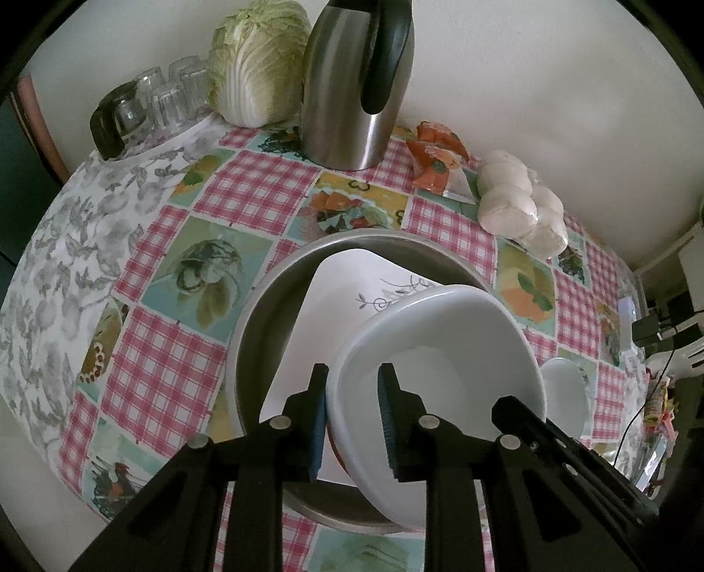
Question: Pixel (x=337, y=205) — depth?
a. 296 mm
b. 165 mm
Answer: a

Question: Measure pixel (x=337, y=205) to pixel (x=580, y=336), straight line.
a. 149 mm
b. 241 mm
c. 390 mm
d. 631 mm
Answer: c

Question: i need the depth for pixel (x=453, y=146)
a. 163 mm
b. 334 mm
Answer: b

